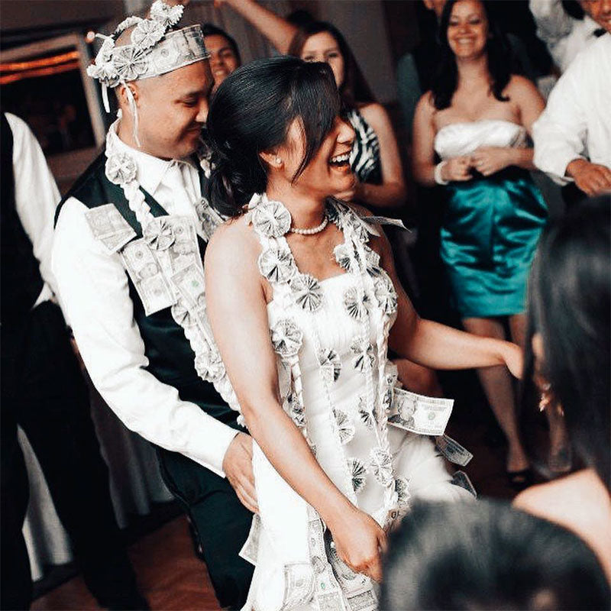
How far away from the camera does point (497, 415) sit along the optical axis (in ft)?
13.1

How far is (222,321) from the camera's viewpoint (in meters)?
1.88

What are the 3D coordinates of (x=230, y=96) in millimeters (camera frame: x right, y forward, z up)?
(-140, 1911, 390)

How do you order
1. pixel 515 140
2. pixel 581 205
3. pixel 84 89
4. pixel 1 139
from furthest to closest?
pixel 84 89
pixel 515 140
pixel 1 139
pixel 581 205

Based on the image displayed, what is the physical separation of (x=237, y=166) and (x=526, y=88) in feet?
7.09

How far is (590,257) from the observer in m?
1.12

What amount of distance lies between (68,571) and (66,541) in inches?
4.7

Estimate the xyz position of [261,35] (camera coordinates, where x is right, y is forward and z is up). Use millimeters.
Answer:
(-218, 5078, 1338)

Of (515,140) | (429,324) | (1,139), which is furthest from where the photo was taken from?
(515,140)

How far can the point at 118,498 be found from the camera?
4.23 m

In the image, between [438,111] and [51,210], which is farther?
[438,111]

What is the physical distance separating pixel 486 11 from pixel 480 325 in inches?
47.2

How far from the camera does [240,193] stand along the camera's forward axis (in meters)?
2.00

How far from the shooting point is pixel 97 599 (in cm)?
358

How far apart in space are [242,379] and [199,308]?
45 centimetres

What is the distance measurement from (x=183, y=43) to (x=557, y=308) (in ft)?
4.57

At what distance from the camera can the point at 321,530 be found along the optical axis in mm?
1935

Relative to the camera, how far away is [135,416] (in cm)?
228

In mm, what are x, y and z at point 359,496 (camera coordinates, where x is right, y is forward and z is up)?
(104, 1985, -369)

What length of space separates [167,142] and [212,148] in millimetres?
280

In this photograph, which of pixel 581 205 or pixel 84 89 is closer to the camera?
pixel 581 205

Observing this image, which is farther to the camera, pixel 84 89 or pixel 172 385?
pixel 84 89

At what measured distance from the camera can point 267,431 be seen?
181 cm
